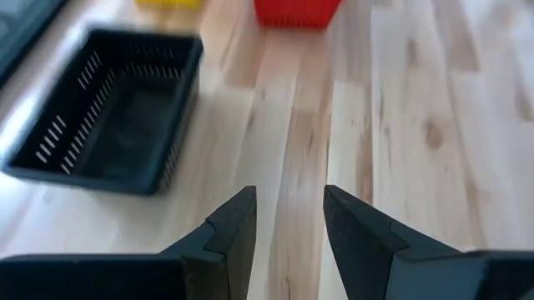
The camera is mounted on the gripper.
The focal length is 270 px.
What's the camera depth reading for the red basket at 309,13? Estimated at 324 mm.
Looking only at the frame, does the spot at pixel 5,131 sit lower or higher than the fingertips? In the frame, the spot at pixel 5,131 appears higher than the fingertips.
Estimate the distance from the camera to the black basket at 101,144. 267 mm.
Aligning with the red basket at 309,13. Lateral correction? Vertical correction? 37 mm right and 103 mm up, then it's aligned.
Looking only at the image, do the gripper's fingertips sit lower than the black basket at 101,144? Yes.
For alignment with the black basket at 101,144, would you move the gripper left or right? Looks like left.
